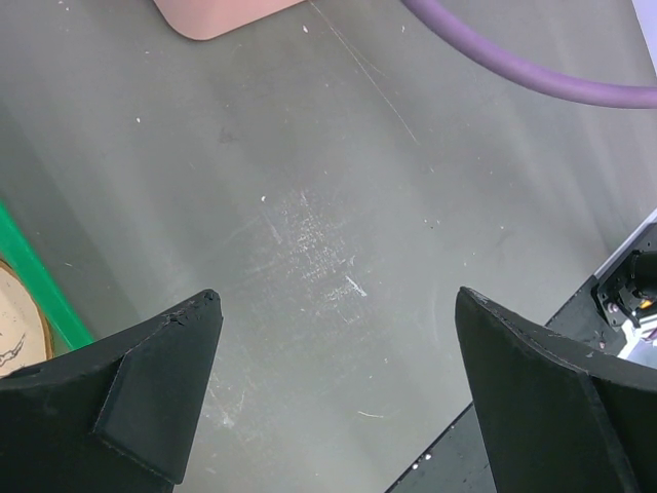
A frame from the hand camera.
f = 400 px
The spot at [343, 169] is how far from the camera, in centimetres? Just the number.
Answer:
36.6
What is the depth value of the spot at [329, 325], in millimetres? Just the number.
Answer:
350
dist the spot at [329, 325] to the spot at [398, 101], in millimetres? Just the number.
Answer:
231
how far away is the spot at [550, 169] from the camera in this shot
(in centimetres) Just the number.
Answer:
50.6
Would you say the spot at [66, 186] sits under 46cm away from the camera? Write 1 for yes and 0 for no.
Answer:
1
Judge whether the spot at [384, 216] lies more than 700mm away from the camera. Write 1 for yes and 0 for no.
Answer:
0
